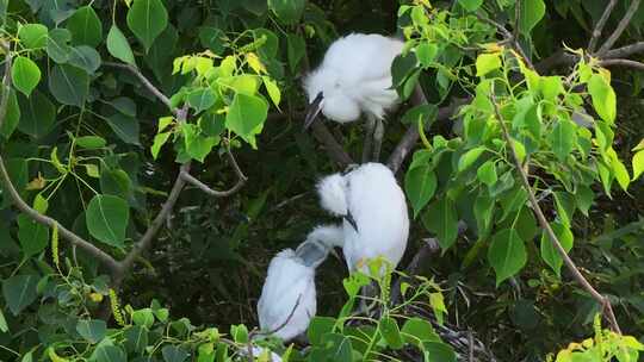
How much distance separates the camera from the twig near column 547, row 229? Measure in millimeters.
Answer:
Around 3593 mm
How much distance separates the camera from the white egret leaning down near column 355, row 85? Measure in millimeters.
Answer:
Around 4333 mm
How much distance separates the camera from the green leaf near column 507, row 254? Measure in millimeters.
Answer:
Around 3851 mm
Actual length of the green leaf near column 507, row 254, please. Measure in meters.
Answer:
Around 0.117 m
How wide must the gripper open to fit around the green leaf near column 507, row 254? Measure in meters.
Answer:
Around 0.076 m
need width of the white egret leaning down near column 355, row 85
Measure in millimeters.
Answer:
Around 210 mm
